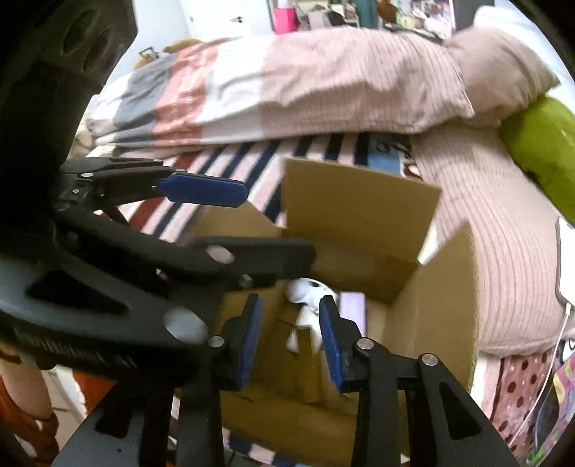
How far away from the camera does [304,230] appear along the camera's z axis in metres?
0.203

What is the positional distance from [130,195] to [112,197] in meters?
0.013

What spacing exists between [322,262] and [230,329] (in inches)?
6.26

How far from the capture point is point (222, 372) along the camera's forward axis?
0.064 meters

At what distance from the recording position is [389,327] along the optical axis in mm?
202

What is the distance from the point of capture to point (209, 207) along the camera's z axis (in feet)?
0.514

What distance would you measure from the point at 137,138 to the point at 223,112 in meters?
0.300

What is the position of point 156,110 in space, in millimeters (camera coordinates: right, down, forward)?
(-351, -364, 441)

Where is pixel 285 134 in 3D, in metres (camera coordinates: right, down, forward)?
(-0.002, -0.232, 0.426)

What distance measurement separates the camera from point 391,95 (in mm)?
298

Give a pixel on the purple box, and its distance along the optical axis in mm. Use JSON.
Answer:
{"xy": [353, 309], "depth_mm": 217}

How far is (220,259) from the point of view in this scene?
0.074 meters

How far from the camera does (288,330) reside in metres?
0.248

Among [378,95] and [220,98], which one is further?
[220,98]

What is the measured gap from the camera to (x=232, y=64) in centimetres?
39.5

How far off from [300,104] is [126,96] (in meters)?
0.589

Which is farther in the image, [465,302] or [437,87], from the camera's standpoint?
[437,87]

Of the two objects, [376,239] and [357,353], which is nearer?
[357,353]
